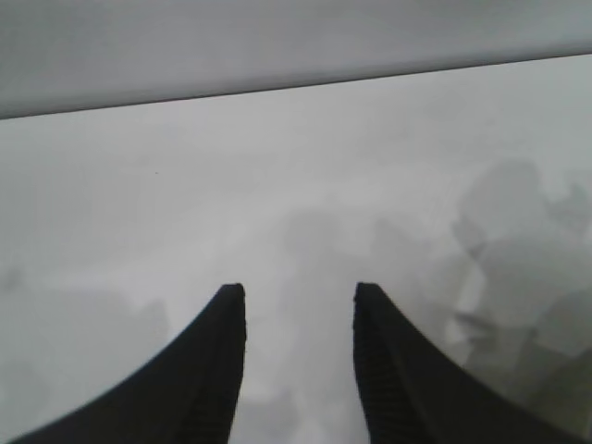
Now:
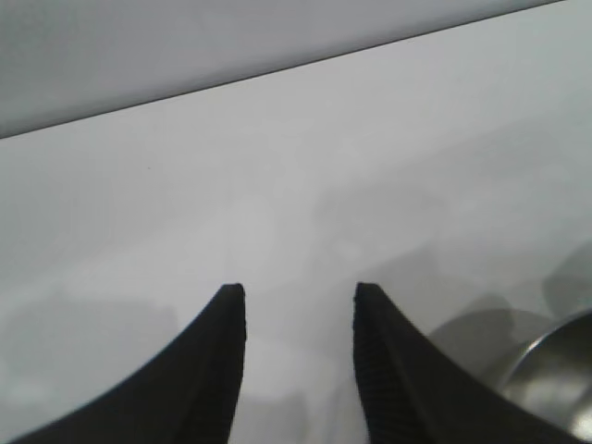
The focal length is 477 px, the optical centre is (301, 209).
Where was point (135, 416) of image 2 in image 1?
on the gripper
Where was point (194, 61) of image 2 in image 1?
[203, 68]
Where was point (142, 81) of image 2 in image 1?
[148, 81]
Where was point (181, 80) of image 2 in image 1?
[187, 84]
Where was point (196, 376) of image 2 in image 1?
on the gripper
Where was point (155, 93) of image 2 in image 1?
[159, 95]
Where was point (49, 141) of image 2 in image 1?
[44, 129]
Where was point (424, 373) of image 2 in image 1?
on the gripper
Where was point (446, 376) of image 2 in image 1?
on the gripper
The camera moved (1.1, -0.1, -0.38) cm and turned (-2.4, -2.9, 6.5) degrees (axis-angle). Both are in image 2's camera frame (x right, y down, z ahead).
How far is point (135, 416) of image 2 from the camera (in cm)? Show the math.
In image 1: it moves with the camera, so can't triangulate
Depth ≈ 6.6 cm
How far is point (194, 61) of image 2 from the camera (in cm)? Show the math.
In image 1: (203, 68)
Lens distortion: small
With the camera's turn undone = (203, 68) rotated by (2.4, 2.9, -6.5) degrees = (210, 58)
Disparity in x = 210 − 194 = 16 px
Pixels from centre = 210 − 301 = -91 px
Depth = (focal length × move right − pixels from centre × move ahead) / disparity = (477 × 1.1 − (-91) × (-0.38)) / 16 = (524.7 − 34.58) / 16 = 490.12 / 16 = 30.6 cm
